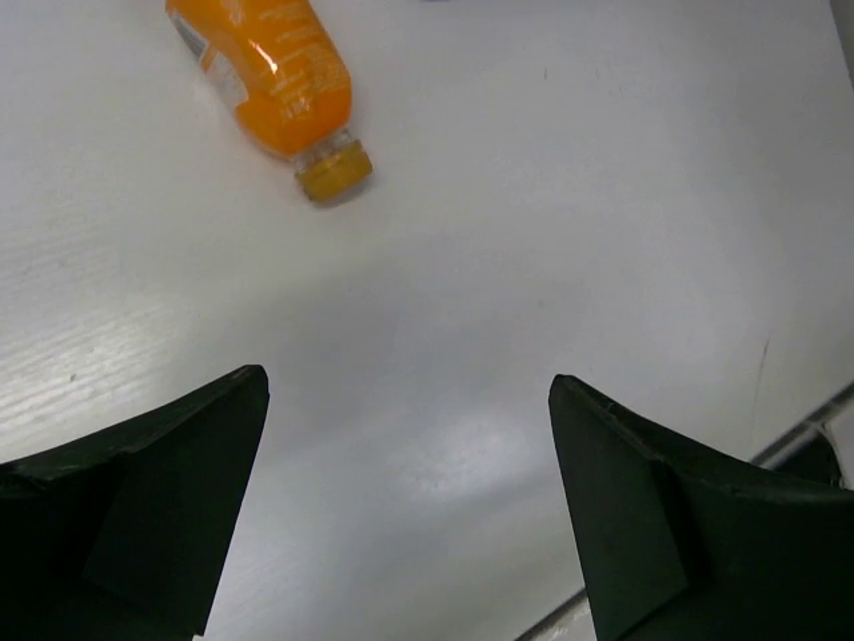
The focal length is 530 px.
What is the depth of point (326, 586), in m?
0.293
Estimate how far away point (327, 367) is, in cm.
29.8
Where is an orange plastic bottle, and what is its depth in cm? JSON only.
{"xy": [271, 60], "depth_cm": 23.7}
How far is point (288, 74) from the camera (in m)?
0.241
